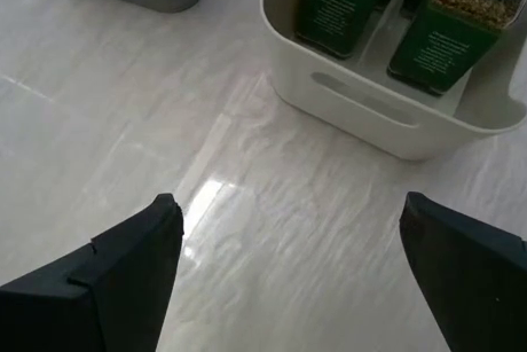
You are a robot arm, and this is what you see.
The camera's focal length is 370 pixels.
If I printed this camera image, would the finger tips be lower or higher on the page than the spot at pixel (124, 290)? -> higher
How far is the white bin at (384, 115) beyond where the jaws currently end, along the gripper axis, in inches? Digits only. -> 3.7
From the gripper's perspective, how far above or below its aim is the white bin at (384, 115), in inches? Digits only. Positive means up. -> 0.2
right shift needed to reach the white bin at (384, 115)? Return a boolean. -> true
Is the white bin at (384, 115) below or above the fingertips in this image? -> above
